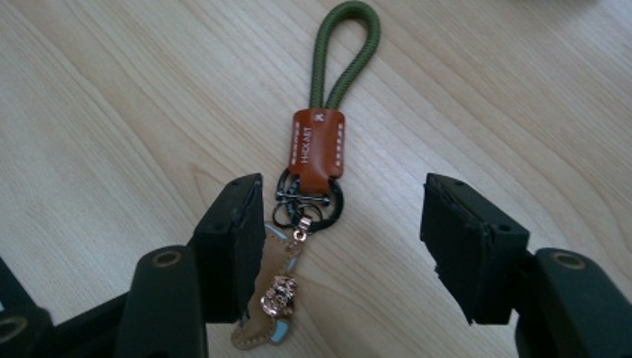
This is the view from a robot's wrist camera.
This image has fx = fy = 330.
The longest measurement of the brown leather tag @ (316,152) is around 4 cm.
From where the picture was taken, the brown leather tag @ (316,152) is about 15 cm away.
